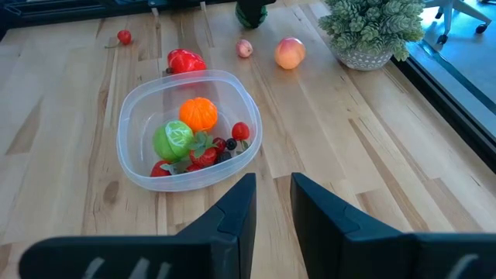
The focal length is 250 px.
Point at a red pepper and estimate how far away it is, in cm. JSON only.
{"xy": [184, 60], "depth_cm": 38.9}
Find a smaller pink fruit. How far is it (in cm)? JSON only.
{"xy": [243, 46], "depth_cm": 45.3}
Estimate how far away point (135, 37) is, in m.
0.513
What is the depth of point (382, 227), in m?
0.062
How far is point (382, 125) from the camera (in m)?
0.371
